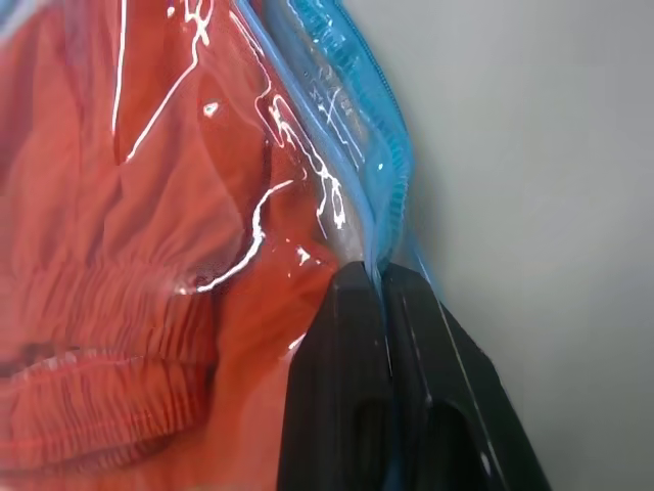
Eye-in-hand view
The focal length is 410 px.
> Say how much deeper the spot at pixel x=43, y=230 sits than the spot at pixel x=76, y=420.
2.8 centimeters
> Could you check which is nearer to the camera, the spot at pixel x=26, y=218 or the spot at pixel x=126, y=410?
The spot at pixel x=126, y=410
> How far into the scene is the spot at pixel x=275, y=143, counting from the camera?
12.0 centimeters
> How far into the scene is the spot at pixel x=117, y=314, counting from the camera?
12.7 centimeters
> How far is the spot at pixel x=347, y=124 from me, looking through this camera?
11.2 centimeters
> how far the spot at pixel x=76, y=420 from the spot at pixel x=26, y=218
8.1 centimeters
